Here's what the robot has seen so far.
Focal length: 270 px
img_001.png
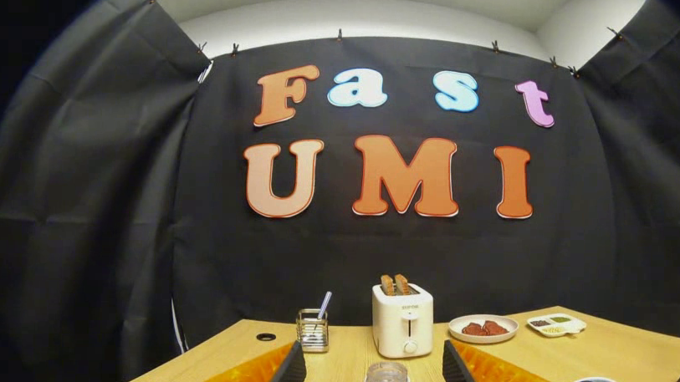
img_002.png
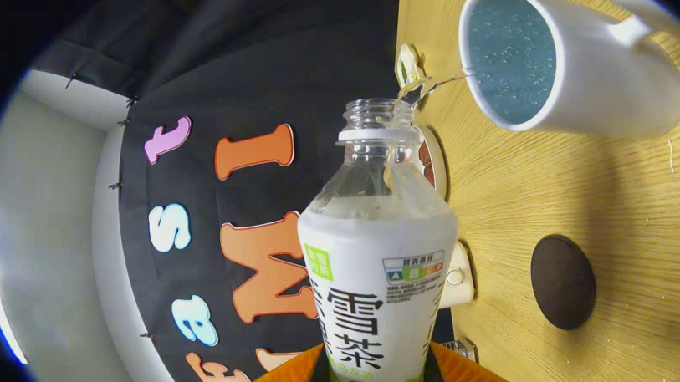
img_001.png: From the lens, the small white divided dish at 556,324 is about 459 mm away.
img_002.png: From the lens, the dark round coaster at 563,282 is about 156 mm away.
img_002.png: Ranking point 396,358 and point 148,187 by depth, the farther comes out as point 148,187.
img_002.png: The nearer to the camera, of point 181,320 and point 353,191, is point 353,191.
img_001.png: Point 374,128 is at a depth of 938 mm.
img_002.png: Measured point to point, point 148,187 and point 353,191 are 1222 mm apart.
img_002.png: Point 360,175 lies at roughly 91 mm from the camera.
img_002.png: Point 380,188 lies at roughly 87 mm from the camera.
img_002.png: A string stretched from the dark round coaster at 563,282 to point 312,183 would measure 697 mm.
